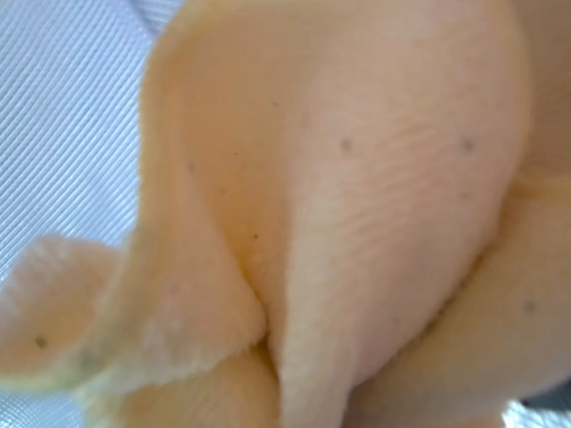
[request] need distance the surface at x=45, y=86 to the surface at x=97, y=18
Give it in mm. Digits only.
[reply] 45
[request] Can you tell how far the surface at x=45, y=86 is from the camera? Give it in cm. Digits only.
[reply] 15.0
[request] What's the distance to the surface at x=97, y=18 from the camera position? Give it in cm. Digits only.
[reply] 12.8
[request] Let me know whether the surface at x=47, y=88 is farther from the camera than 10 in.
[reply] nope
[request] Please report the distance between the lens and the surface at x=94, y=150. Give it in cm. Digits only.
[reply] 14.6
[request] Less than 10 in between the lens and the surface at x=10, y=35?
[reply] yep
